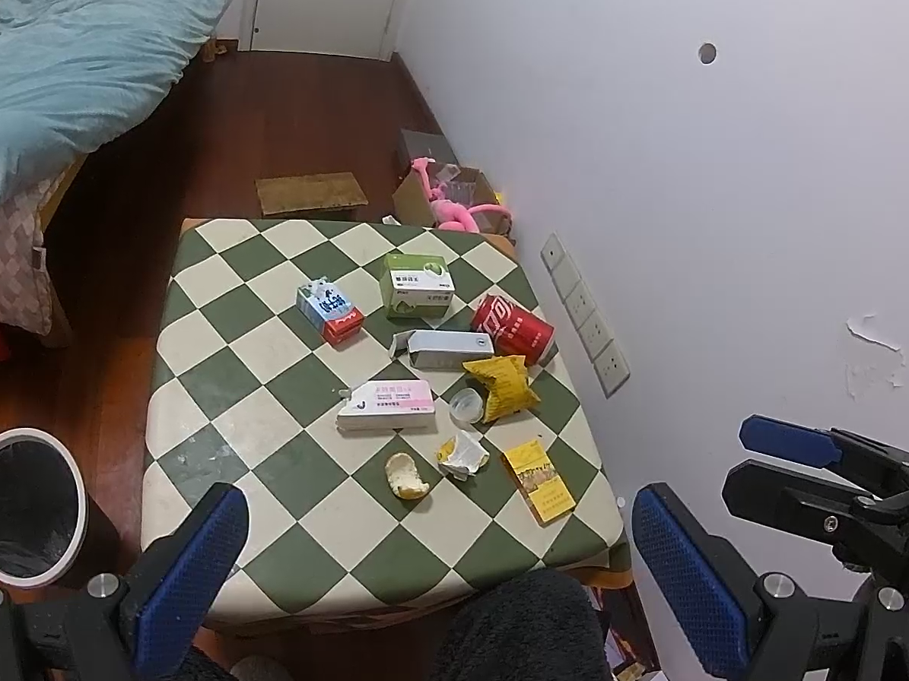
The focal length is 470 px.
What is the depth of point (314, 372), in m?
0.56
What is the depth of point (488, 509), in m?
0.52
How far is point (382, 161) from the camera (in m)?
1.69
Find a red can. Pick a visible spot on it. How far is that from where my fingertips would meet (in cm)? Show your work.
Where the fingertips would meet: pixel (438, 471), depth ≈ 13.1 cm
Red can: pixel (516, 333), depth ≈ 62.1 cm
Ahead = object depth − fingertip depth = 62.1 − 13.1 = 49.0 cm
Right of the fingertips ≈ 10.4 cm
Down from the fingertips ≈ -5.8 cm
Straight-line distance = √(ahead² + right² + down²) = √(49.0² + 10.4² + (-5.8)²) = 50.4 cm
